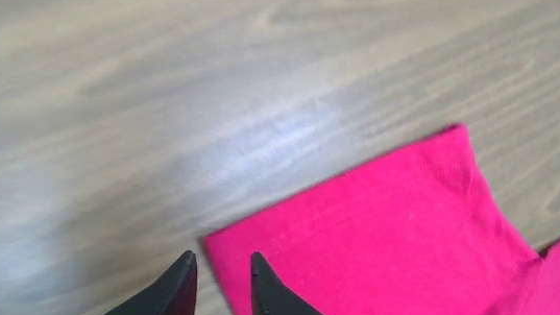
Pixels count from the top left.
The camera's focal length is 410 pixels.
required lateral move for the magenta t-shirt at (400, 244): right
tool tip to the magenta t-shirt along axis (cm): 5.1
